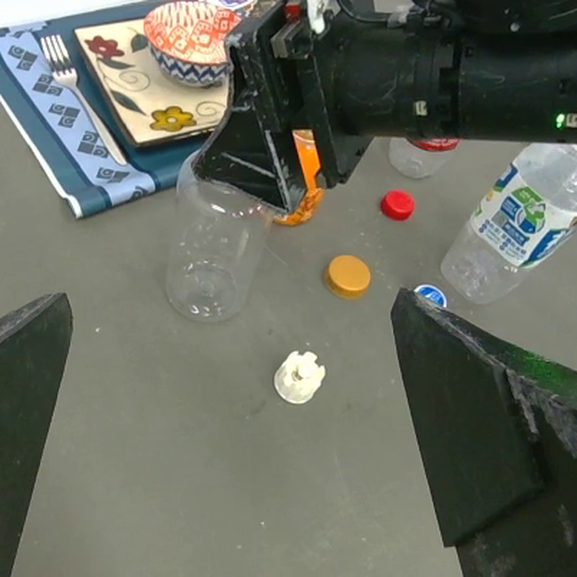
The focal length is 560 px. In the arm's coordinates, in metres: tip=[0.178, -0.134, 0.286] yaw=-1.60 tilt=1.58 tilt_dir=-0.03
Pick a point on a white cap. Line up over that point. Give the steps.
White cap: at (300, 378)
Spot straight below the gripper: (171, 540)
Gap right in the image: about 0.086 m
Gap up in the image: about 0.107 m
Image right, in the arm's axes = (cos(yaw), sin(yaw)) = (cos(-1.60), sin(-1.60)) = (-0.029, -1.000)
Image up, in the arm's axes = (-sin(yaw), cos(yaw)) = (1.000, -0.029)
Move = gap right * image right + gap up * image up = 0.086 * (-0.029, -1.000) + 0.107 * (1.000, -0.029) = (0.105, -0.089) m
Goal = tip + move = (0.178, -0.134) + (0.105, -0.089) = (0.283, -0.223) m
Distance to move = sqrt(0.105^2 + (-0.089)^2) = 0.138 m
Lined up to begin with (within 0.02 m)? 0.138 >= 0.02, so no
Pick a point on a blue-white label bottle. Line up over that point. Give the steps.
Blue-white label bottle: at (520, 217)
Spot straight below the gripper: (171, 540)
Gap right in the image: about 0.245 m
Gap up in the image: about 0.207 m
Image right, in the arm's axes = (cos(yaw), sin(yaw)) = (cos(-1.60), sin(-1.60)) = (-0.029, -1.000)
Image up, in the arm's axes = (-sin(yaw), cos(yaw)) = (1.000, -0.029)
Move = gap right * image right + gap up * image up = 0.245 * (-0.029, -1.000) + 0.207 * (1.000, -0.029) = (0.200, -0.251) m
Goal = tip + move = (0.178, -0.134) + (0.200, -0.251) = (0.378, -0.385) m
Distance to move = sqrt(0.200^2 + (-0.251)^2) = 0.321 m
Lined up to begin with (within 0.02 m)? 0.321 >= 0.02, so no
